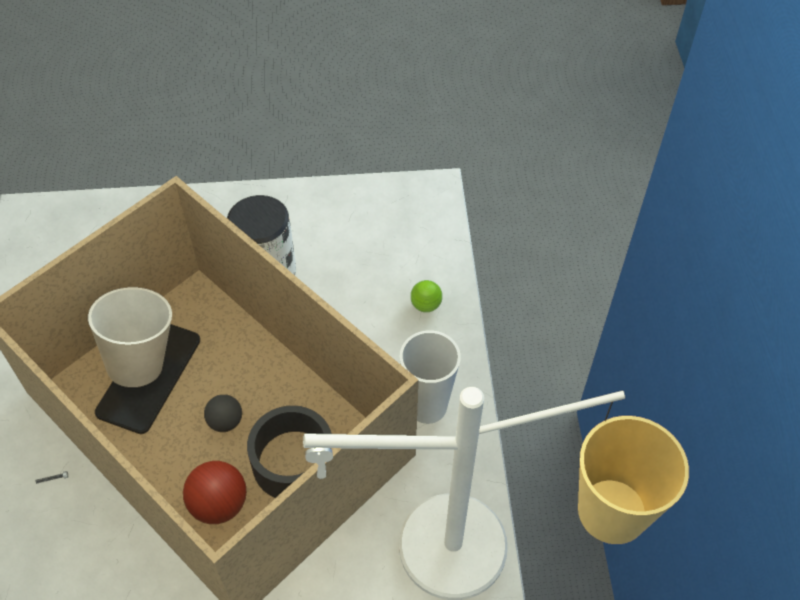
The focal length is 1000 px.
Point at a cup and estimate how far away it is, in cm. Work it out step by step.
Location: (628, 477)
Edges: (631, 540), (636, 417)
Size in the image = √((636 - 631)² + (540 - 417)²) = 123 px
Actual size ≈ 10.9 cm
Distance from the camera = focal length × actual size / size in the image = 1000 × 10.9 / 123 = 88.6 cm
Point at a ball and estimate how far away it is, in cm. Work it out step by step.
Location: (223, 413)
Edges: (204, 413), (241, 413)
Size in the image = 241 - 204 = 37 px
Actual size ≈ 4.1 cm
Distance from the camera = focal length × actual size / size in the image = 1000 × 4.1 / 37 = 110.8 cm
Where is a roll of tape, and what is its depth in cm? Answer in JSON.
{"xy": [272, 430], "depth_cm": 111.8}
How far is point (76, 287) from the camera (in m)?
1.112
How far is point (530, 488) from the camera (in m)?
1.929
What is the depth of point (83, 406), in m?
1.157
